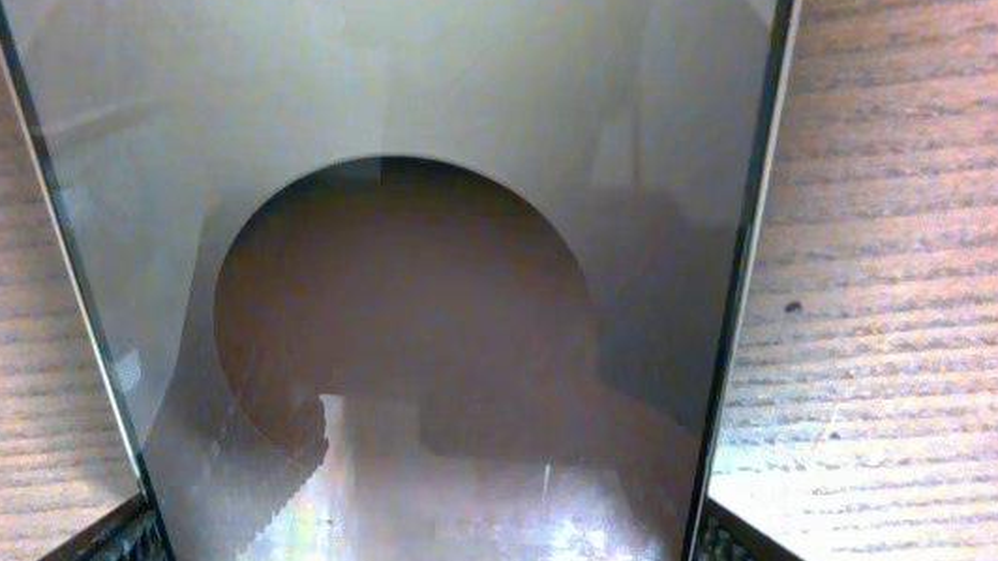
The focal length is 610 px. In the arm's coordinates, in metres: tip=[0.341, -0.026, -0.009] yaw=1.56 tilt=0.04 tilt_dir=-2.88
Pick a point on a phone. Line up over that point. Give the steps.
Phone: pixel (436, 257)
Where the gripper would land: (433, 529)
Offset right in the picture ≈ -0.001 m
Offset up in the picture ≈ 0.047 m
Picture right, in the arm's axes = (cos(yaw), sin(yaw)) = (cos(1.56), sin(1.56)) = (0.011, 1.000)
Picture up, in the arm's axes = (-sin(yaw), cos(yaw)) = (-1.000, 0.011)
Move = offset right · picture right + offset up · picture up = -0.001 · (0.011, 1.000) + 0.047 · (-1.000, 0.011) = (-0.047, 0.000) m
Goal = tip + move = (0.341, -0.026) + (-0.047, 0.000) = (0.294, -0.026) m
Distance to move = √((-0.047)² + 0.000²) = 0.047 m
Already lined up (within 0.02 m)? 0.047 ≥ 0.02, so no
